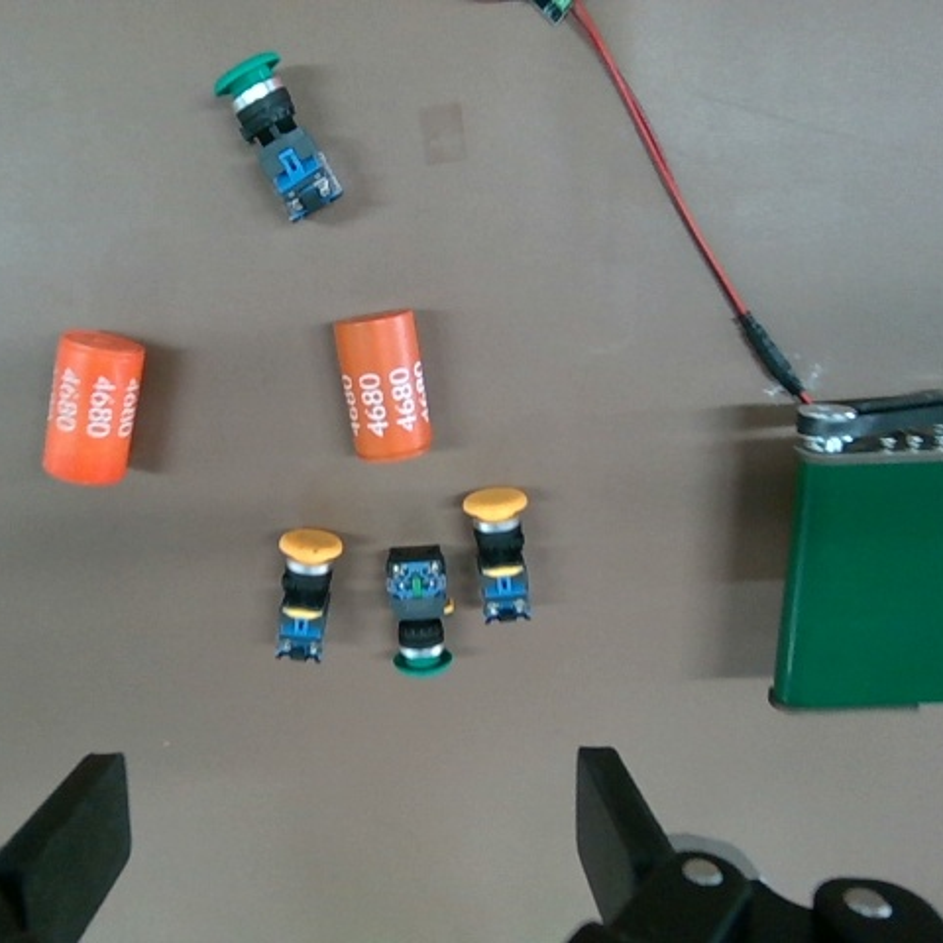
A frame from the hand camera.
Q1. Which side of the yellow-capped button @ (x=309, y=545), left or right in the image, would need padding to protect it from a sideways knock against the orange cylinder @ (x=95, y=391)?
[A] right
[B] left
A1. B

Q2. To push the orange cylinder @ (x=95, y=391) off the farther of the photo's left and right edges, which side of it do I poke, right or left?
[A] left
[B] right
A2. A

Q3. Of two statements, 'the yellow-capped button @ (x=309, y=545) is left of the centre' and 'the yellow-capped button @ (x=309, y=545) is right of the centre', which is false, the first or the second?
[A] the first
[B] the second
A3. B

